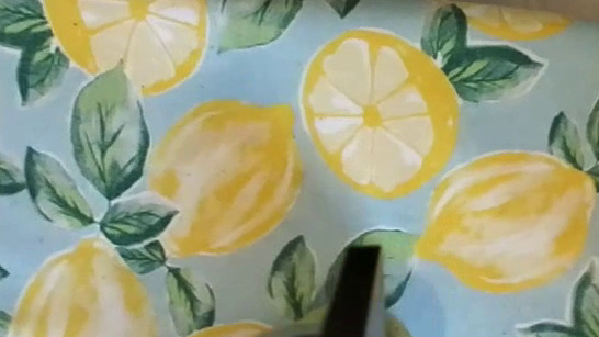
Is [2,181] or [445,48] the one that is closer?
[445,48]

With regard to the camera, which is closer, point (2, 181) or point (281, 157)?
point (281, 157)

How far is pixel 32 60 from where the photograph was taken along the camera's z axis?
0.413 meters

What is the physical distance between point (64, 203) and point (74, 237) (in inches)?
0.68

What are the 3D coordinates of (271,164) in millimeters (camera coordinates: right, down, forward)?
(-12, -2, 395)

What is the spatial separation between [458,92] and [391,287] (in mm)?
100

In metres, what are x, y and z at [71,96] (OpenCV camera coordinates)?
(-0.105, -0.034, 0.411)

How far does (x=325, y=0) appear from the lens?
385mm

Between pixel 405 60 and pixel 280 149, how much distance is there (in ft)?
0.240

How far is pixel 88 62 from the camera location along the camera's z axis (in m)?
0.407

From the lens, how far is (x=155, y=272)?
1.358 ft

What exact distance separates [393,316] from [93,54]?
190 mm

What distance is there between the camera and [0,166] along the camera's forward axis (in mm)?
422

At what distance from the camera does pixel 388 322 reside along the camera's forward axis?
396 millimetres

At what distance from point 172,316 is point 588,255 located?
8.15 inches

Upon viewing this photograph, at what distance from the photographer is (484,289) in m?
0.386

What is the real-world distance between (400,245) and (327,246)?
36mm

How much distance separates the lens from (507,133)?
0.374 metres

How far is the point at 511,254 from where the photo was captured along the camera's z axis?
1.250ft

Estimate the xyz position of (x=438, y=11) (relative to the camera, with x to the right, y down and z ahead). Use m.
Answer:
(0.066, -0.075, 0.377)

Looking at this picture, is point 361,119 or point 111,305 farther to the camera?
point 111,305
